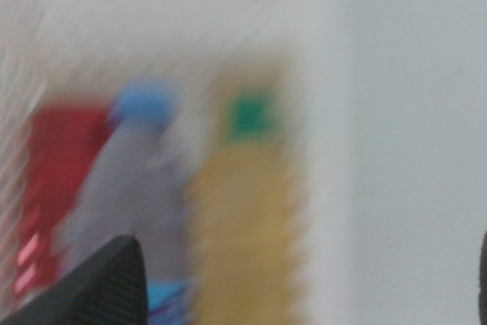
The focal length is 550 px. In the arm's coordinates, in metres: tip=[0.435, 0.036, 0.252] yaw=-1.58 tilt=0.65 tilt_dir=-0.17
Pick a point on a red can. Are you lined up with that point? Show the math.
Red can: at (57, 187)
Where the gripper would land if lowered straight down: (260, 284)
Offset right in the picture ≈ -0.120 m
Offset up in the picture ≈ 0.058 m
Picture right, in the arm's axes = (cos(yaw), sin(yaw)) = (cos(-1.58), sin(-1.58)) = (-0.009, -1.000)
Picture up, in the arm's axes = (-sin(yaw), cos(yaw)) = (1.000, -0.009)
Move = offset right × picture right + offset up × picture up = -0.120 × (-0.009, -1.000) + 0.058 × (1.000, -0.009) = (0.059, 0.119) m
Target = tip + move = (0.435, 0.036) + (0.059, 0.119) = (0.494, 0.155) m
Distance to move = √(0.059² + 0.119²) = 0.133 m
Lined up (within 0.02 m)? 0.133 ≥ 0.02, so no
